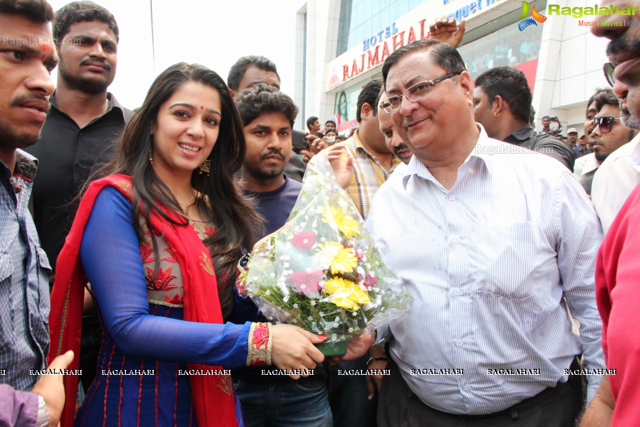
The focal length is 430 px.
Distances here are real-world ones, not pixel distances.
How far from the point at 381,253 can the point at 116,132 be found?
6.43 ft

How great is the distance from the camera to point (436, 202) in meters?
1.95

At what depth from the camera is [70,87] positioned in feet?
9.28

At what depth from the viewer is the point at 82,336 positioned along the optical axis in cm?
229

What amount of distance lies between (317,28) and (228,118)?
3172 cm

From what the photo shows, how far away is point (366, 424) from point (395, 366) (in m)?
0.76

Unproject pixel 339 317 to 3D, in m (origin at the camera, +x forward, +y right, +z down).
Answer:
(1.52, 0.07, 0.37)

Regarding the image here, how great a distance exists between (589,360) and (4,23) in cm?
249

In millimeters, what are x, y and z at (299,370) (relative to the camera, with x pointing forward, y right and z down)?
(1561, -73, 567)

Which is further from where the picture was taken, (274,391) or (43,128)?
(43,128)

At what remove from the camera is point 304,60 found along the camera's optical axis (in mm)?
35599

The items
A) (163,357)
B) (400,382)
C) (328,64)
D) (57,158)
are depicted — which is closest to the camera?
(163,357)

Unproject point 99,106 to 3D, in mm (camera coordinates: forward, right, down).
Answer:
(2877, -1471, -714)

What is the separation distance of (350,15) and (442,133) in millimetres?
29352

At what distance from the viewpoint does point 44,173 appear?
8.19 feet

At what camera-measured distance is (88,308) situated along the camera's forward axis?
203 cm

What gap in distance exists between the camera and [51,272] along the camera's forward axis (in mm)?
2023

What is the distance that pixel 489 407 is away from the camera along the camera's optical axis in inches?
68.0

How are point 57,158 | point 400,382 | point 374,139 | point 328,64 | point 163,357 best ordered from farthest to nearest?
point 328,64, point 374,139, point 57,158, point 400,382, point 163,357

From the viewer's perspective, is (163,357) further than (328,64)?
No

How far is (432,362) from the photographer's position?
71.7 inches

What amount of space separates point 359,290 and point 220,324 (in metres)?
0.57
